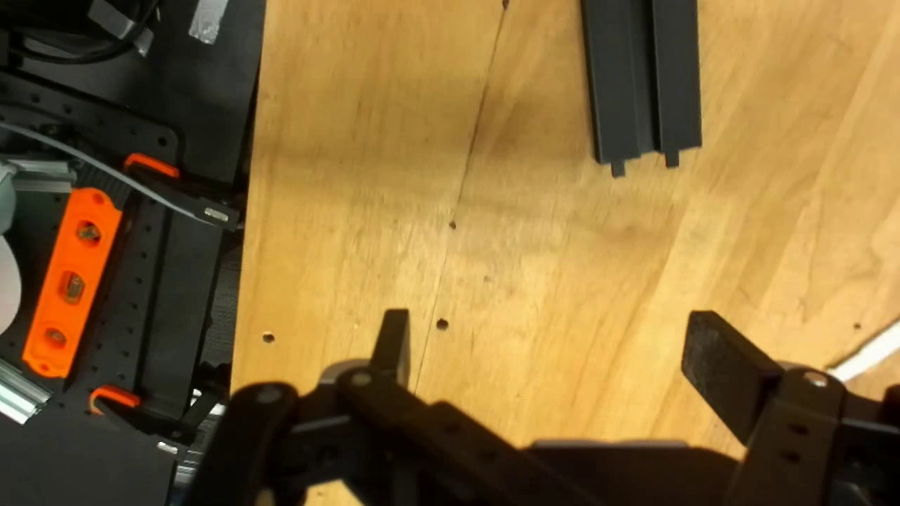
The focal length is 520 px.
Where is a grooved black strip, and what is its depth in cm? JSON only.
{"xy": [612, 92], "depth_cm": 31.9}
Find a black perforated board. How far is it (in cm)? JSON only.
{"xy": [126, 294], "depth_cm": 46.3}
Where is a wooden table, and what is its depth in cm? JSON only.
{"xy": [352, 175], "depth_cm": 35.1}
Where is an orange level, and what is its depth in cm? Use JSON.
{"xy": [78, 253], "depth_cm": 42.7}
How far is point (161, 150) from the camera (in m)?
0.424
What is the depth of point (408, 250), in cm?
36.7
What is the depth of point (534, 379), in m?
0.398
